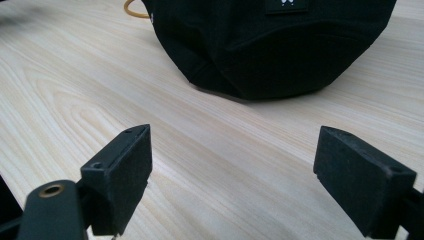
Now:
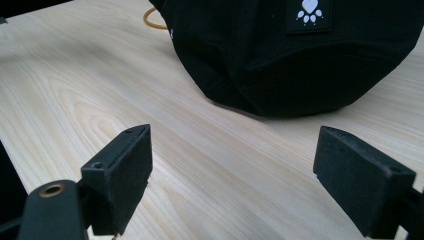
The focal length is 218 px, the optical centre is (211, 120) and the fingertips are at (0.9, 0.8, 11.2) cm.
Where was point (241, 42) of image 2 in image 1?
[220, 23]
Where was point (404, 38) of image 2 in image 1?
[377, 17]
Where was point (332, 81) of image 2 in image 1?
[310, 61]
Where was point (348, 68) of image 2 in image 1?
[325, 47]
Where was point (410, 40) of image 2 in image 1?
[382, 19]
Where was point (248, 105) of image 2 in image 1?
[231, 88]
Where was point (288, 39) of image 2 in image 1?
[267, 19]
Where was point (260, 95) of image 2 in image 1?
[242, 77]
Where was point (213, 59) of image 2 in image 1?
[194, 42]
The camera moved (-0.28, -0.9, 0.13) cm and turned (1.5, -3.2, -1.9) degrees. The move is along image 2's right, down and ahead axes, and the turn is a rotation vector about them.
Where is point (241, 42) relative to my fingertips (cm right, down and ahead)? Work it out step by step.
Match in image 1: (220, 23)
Lens distortion: small
Corrected for the turn = (220, 23) rotated by (-1.5, 3.2, 1.9) degrees = (235, 30)
Parallax in y = 30 - 42 = -12 px
Pixels from centre = 30 - 120 = -90 px
Depth = (focal length * move down - pixels from centre * move ahead) / parallax = (218 * (-0.9) - (-90) * 0.13) / (-12) = (-196.2 - (-11.7)) / (-12) = -184.5 / (-12) = 15.4 cm
Right of the camera = (x - centre x) * depth / focal length = (241 - 211) * 15.4 / 218 = 2.1 cm
Down from the camera = (y - centre y) * depth / focal length = (42 - 120) * 15.4 / 218 = -5.5 cm
From the fingertips = (right, down, depth) - fingertips = (2.1, -5.5, 15.4) - (0.9, 0.8, 11.2) = (1.2, -6.3, 4.2) cm
If I closed now, would that point be between the fingertips? no
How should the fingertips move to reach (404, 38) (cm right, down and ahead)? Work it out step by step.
Match in image 1: (377, 17)
Lens distortion: small
Corrected for the turn = (377, 17) rotated by (-1.5, 3.2, 1.9) degrees = (398, 25)
Parallax in y = 25 - 38 = -13 px
Pixels from centre = 25 - 120 = -95 px
Depth = (focal length * move down - pixels from centre * move ahead) / parallax = (218 * (-0.9) - (-95) * 0.13) / (-13) = (-196.2 - (-12.35)) / (-13) = -183.85 / (-13) = 14.1 cm
Right of the camera = (x - centre x) * depth / focal length = (404 - 211) * 14.1 / 218 = 12.5 cm
Down from the camera = (y - centre y) * depth / focal length = (38 - 120) * 14.1 / 218 = -5.3 cm
From the fingertips = (right, down, depth) - fingertips = (12.5, -5.3, 14.1) - (0.9, 0.8, 11.2) = (11.6, -6.1, 2.9) cm
If I closed now, would that point be between the fingertips? no
